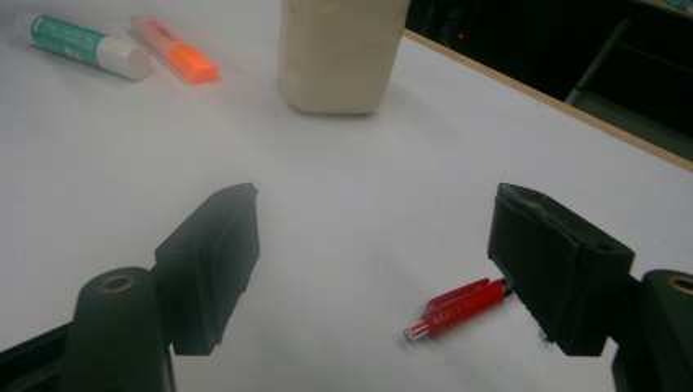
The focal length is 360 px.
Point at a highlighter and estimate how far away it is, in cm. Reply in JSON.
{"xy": [187, 59], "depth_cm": 28.5}
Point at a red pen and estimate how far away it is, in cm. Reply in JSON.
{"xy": [460, 304], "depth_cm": 16.1}
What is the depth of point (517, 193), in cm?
9.3
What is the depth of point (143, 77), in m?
0.274
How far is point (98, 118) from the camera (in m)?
0.228
